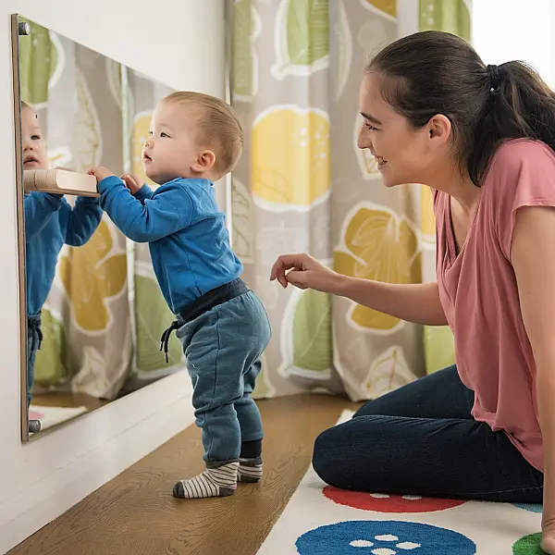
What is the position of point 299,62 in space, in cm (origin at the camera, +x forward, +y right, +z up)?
(268, 7, 70)

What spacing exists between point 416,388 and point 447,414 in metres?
0.11

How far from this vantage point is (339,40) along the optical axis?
103 inches

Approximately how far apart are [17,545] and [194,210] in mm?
692

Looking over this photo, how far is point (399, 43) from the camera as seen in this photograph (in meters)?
1.39

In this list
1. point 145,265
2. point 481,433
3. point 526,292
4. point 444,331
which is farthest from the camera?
point 444,331

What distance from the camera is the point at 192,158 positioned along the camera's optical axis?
1.70 meters

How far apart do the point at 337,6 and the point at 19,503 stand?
1.87 meters

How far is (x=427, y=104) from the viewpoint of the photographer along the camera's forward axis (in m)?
1.36

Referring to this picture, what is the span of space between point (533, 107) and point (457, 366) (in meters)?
0.52

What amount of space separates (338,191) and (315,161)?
13cm

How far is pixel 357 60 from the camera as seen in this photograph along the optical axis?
260cm

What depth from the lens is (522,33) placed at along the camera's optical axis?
2592 millimetres

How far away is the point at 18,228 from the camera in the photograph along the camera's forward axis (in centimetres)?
142

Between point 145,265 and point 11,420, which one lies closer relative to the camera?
point 11,420

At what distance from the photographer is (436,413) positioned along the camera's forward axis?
176 centimetres

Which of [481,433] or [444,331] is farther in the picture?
[444,331]

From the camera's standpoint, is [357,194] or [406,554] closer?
[406,554]

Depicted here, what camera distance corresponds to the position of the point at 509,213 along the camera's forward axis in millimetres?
1312

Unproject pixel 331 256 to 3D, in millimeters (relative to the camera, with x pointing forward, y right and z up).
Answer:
(2693, 178, 69)

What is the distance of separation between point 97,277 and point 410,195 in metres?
1.17

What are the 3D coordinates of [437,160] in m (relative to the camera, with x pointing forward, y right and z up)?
(1.42, 0.28, 0.20)

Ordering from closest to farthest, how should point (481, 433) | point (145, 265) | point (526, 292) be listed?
point (526, 292) → point (481, 433) → point (145, 265)
